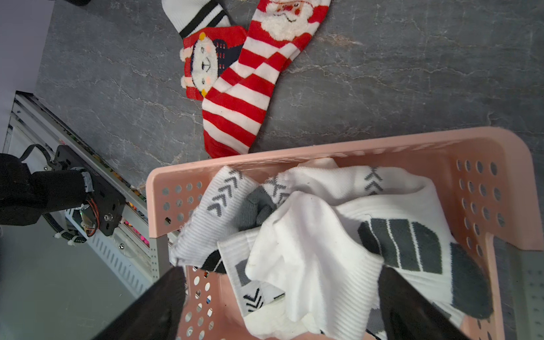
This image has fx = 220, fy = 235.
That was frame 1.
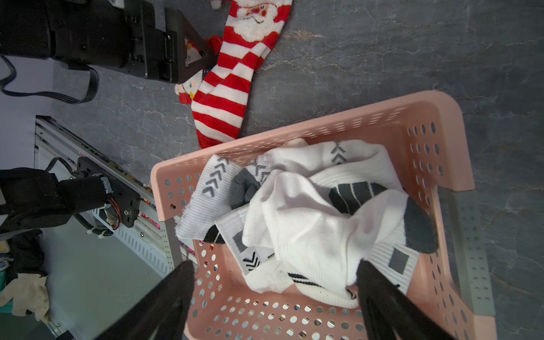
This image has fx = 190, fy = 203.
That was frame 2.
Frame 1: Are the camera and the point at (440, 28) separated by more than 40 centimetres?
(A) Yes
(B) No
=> B
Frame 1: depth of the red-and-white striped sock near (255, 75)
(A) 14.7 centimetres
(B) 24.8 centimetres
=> B
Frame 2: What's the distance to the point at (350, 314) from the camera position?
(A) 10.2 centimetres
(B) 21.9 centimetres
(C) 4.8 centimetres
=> B
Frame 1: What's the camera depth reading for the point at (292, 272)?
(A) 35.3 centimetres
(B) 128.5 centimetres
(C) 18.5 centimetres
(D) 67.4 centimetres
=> C
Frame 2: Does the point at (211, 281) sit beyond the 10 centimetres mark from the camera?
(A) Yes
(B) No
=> A
